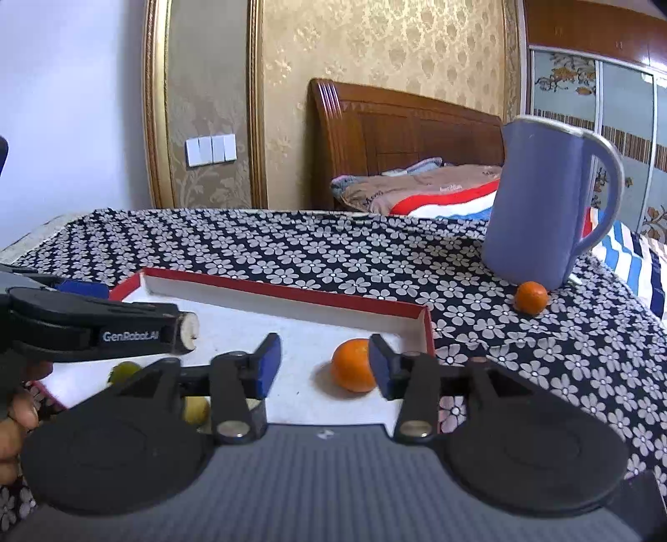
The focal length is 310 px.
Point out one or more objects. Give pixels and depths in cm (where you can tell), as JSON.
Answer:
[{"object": "tall blue jug", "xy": [542, 200], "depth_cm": 33.2}, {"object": "orange", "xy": [354, 370], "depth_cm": 21.7}, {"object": "yellowish fruit", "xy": [196, 411], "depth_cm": 17.2}, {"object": "green fruit", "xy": [125, 371]}, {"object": "red-rimmed white tray", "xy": [292, 294], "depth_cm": 29.7}]

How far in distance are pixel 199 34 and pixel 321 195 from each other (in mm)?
787

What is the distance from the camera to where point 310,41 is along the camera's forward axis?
1030 mm

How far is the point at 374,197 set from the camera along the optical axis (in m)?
1.021

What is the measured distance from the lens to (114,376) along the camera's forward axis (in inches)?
7.49

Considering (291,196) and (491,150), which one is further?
(491,150)

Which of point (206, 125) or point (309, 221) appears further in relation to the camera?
point (206, 125)

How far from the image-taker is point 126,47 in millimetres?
686

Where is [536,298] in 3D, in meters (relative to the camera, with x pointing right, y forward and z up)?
(0.250, 0.302, -0.041)

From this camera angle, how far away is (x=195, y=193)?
98.0 centimetres

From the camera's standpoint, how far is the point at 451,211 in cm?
106.3

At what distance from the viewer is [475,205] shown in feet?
3.878

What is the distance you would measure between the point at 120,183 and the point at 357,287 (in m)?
0.945

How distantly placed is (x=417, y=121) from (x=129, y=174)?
1339 millimetres

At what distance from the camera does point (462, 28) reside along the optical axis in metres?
1.496

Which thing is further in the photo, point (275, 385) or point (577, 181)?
point (577, 181)

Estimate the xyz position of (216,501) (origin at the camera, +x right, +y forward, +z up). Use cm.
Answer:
(-1.7, 3.7, -3.8)

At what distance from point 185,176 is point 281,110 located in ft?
1.469
